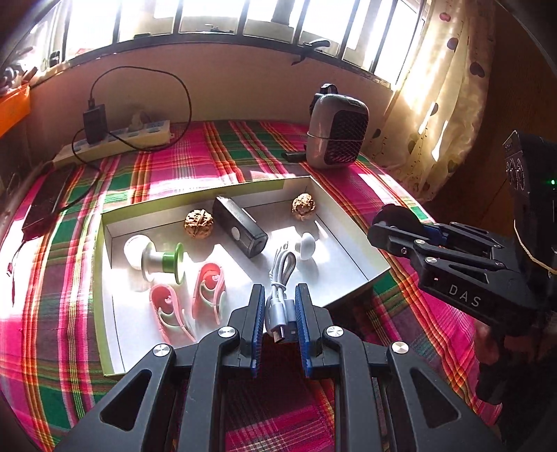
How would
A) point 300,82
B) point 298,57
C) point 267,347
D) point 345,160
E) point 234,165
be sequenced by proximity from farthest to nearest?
point 300,82, point 298,57, point 345,160, point 234,165, point 267,347

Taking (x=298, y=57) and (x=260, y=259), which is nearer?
(x=260, y=259)

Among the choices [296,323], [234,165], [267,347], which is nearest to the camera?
[296,323]

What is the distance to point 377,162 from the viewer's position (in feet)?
2.313

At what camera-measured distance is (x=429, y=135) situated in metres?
0.545

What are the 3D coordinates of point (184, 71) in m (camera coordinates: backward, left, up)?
(-0.319, 0.198, 0.347)

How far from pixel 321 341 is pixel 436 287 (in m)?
0.075

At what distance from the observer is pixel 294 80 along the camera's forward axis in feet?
1.409

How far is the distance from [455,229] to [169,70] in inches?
21.03

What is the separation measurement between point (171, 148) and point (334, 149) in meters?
0.274

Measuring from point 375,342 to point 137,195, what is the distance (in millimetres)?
305

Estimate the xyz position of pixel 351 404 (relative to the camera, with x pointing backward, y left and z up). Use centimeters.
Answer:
(-4.3, -2.0, -4.6)

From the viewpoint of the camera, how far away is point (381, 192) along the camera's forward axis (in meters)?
0.354

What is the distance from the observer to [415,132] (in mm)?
553

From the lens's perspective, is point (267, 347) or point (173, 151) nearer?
point (267, 347)

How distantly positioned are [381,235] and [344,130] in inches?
8.76

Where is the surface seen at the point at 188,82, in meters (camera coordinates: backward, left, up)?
(-0.345, 0.193, 0.330)

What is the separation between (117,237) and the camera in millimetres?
174

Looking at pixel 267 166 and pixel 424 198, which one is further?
pixel 424 198

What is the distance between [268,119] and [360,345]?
0.549 meters

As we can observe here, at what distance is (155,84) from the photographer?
0.310 metres

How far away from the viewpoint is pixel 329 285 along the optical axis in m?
0.196

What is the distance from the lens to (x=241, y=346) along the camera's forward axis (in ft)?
0.239
